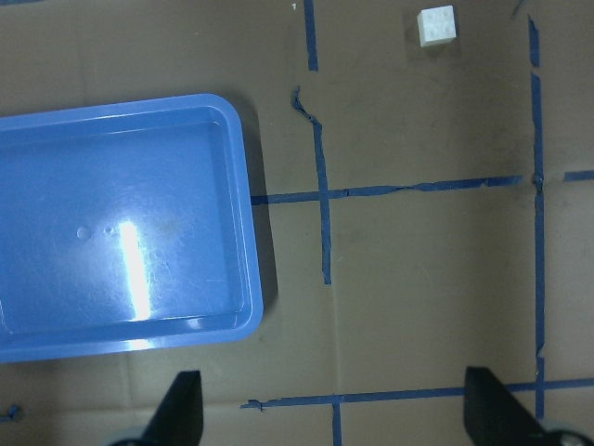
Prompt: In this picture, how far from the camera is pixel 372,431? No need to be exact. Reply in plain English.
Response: The depth is 511 mm.

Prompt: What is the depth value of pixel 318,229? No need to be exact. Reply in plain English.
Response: It's about 486 mm away.

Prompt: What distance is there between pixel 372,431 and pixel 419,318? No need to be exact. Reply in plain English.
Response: They're about 148 mm apart.

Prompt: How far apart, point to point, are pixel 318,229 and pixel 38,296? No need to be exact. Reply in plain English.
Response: ~334 mm

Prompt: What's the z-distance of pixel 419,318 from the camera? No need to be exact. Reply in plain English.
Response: 495 mm, roughly.

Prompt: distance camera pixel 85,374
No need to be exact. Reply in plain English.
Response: Close to 510 mm.

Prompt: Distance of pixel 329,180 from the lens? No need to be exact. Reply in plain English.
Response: Depth: 479 mm.

